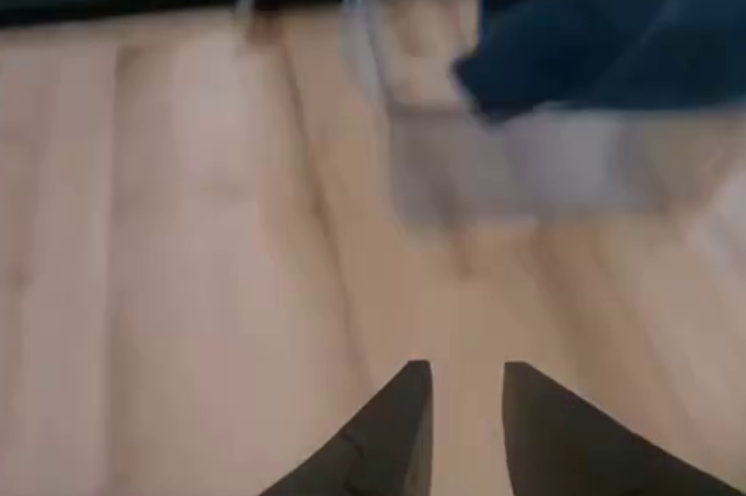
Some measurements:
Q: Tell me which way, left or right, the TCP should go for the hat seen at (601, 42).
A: right
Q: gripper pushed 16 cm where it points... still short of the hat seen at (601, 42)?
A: yes
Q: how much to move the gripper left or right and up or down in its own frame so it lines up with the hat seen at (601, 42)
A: right 8.0 cm, then up 7.3 cm
